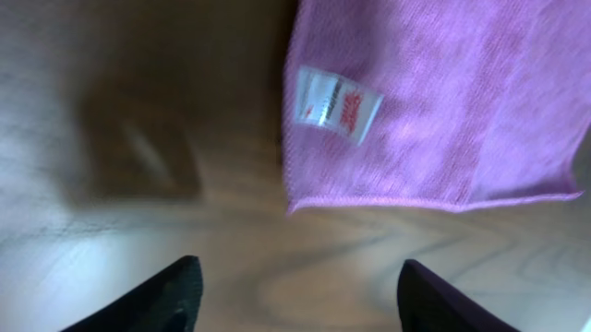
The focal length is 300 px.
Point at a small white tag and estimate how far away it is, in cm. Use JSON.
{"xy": [337, 105], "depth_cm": 12.0}
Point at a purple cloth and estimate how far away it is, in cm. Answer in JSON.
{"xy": [476, 65], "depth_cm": 16.5}
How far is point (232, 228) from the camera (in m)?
0.128
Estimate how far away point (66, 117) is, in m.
0.087
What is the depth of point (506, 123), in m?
0.201
